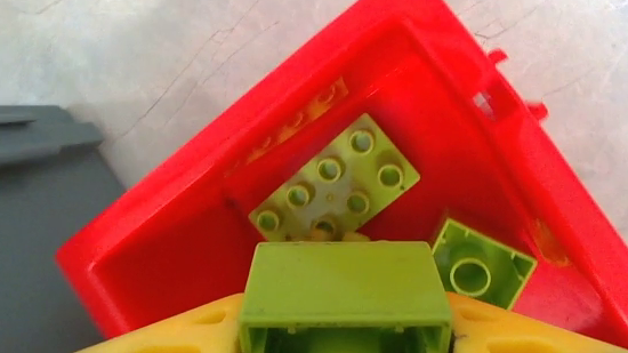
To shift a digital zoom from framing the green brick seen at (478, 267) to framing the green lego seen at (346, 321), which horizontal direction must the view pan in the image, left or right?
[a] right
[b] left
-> [b] left
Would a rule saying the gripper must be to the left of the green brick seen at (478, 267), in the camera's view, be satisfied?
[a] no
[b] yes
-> [b] yes
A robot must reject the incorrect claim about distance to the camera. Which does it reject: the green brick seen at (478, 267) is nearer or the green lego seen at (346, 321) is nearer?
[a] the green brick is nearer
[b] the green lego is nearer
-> [a] the green brick is nearer
